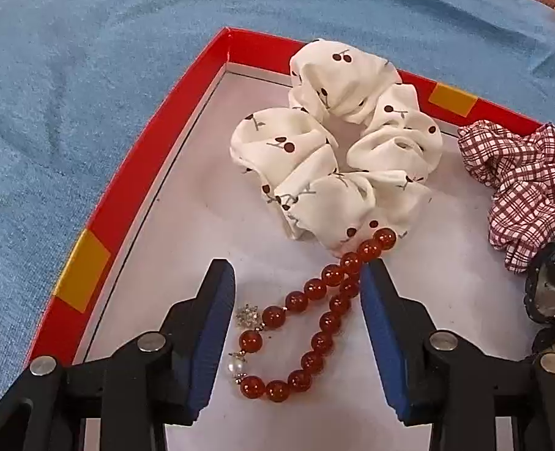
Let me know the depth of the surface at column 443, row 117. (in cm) Around 18 cm.
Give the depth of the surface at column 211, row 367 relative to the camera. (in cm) Around 10 cm.
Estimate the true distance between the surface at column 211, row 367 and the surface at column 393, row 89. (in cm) Around 13 cm.
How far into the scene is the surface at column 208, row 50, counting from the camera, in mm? Around 162 mm.
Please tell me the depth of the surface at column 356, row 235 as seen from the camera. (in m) Around 0.13 m.
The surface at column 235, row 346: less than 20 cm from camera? Yes.
